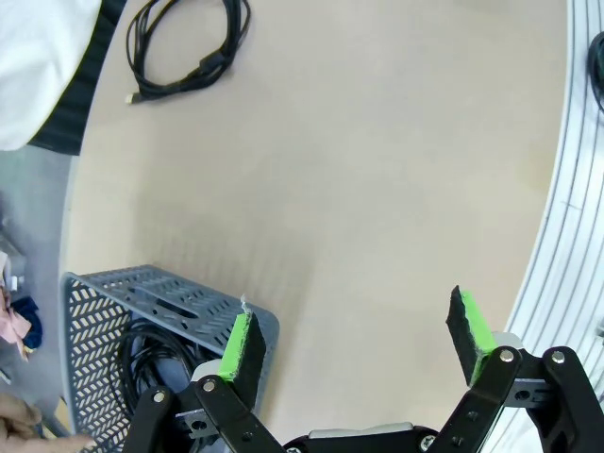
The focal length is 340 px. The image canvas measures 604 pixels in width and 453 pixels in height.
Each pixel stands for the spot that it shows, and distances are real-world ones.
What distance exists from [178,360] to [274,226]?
0.218m

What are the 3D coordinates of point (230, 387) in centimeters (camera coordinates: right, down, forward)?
(-2.3, 5.0, 10.1)

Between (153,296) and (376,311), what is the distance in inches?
9.63

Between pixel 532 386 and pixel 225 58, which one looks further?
pixel 225 58

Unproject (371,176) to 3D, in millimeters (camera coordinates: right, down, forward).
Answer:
(68, -55, 335)

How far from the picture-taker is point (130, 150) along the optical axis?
0.403 metres

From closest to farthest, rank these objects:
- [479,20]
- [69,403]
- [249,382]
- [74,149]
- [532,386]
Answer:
[532,386]
[249,382]
[479,20]
[69,403]
[74,149]

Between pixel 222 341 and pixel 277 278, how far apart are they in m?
0.113

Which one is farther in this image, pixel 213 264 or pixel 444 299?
pixel 213 264

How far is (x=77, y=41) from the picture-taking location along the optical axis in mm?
378

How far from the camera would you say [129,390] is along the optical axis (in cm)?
38.7

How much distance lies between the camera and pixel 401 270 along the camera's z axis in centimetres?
33.6

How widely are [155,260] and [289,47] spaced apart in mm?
302

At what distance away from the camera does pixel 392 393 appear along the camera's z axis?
13.77 inches

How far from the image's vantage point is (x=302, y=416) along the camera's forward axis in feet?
1.242

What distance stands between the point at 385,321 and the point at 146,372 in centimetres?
32.6

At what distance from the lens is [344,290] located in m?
0.352

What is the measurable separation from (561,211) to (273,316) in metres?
0.437

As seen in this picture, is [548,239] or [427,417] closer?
[427,417]

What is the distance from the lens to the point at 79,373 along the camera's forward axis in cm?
33.4

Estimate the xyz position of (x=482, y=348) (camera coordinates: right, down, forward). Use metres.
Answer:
(0.058, 0.038, 0.096)

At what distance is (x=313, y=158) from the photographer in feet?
1.137

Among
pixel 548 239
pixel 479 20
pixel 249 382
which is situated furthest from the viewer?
pixel 548 239
